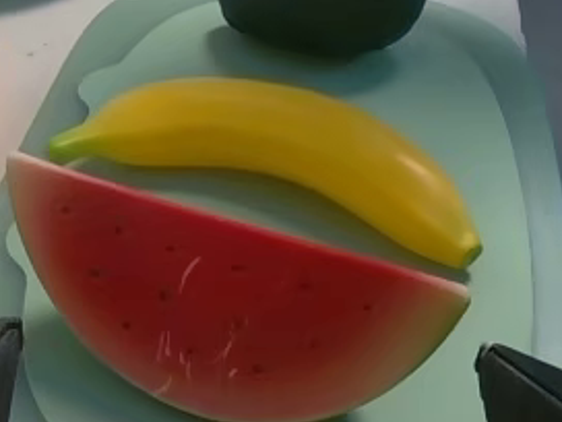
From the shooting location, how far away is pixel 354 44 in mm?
364

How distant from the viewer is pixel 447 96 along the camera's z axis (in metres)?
0.356

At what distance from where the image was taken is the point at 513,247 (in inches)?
11.05

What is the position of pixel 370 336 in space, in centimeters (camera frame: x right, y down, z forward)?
(2.0, 2.8, 18.4)

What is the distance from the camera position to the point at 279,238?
7.30 inches

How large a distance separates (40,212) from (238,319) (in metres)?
0.060

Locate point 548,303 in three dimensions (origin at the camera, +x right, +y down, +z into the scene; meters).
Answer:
(0.082, 0.029, 0.261)

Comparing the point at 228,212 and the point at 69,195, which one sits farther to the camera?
the point at 228,212

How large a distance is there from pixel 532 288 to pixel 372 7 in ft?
0.474

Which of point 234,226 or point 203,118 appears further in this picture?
point 203,118

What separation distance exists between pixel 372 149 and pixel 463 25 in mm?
151

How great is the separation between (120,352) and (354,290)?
0.066 m

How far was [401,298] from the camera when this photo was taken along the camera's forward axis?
0.587 feet

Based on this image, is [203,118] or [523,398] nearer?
[523,398]

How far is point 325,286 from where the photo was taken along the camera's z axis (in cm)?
18.4

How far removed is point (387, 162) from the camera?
10.84 inches

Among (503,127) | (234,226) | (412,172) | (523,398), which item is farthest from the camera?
(503,127)

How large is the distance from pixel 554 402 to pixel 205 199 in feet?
0.669

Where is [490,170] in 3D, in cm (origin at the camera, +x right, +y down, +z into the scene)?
(7.6, -1.4, 31.4)

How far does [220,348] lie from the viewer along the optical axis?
7.77 inches

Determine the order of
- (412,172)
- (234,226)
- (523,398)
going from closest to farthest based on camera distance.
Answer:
1. (523,398)
2. (234,226)
3. (412,172)

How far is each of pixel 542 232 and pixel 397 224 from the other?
0.053 m

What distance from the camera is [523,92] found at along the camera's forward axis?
35.9 centimetres
